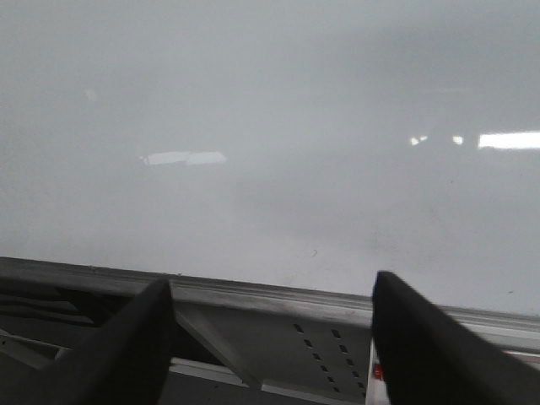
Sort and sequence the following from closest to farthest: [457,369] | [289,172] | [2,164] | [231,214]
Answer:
[457,369], [289,172], [231,214], [2,164]

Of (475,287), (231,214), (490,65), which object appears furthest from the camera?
(231,214)

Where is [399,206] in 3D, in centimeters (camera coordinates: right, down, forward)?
(6.9, 0.7, 22.8)

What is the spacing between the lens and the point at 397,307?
0.10 m

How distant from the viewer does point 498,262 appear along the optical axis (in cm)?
21.4

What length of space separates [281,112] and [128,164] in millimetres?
125

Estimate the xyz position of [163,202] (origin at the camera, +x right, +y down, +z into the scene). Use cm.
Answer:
(-7.8, 0.6, 29.3)

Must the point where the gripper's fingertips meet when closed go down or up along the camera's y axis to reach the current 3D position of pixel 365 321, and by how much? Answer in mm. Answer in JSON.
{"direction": "down", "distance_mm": 44}

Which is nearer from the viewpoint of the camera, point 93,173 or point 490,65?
point 490,65

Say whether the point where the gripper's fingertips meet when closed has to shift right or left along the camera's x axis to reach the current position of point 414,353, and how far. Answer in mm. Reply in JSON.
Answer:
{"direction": "right", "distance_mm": 29}

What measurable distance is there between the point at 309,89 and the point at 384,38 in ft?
0.15

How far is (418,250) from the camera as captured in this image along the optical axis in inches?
9.01

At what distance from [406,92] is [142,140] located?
0.583 feet

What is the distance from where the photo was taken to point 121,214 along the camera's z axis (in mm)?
311

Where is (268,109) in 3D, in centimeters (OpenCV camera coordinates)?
(-0.3, -5.1, 24.8)

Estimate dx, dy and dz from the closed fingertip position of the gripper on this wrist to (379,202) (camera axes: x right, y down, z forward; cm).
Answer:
(5.9, -2.7, 11.5)

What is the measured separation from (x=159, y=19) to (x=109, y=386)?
0.24 meters

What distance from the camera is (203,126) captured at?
0.880ft

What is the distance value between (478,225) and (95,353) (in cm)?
19.6

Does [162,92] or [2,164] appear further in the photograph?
[2,164]

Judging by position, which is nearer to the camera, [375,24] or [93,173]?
[375,24]

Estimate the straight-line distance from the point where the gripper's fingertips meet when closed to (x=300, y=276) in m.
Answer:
0.15

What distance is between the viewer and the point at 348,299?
0.822ft

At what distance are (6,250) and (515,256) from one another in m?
0.40

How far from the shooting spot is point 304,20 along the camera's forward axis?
0.751 feet

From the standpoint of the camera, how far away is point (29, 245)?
358 millimetres

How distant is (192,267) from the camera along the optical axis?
11.57 inches
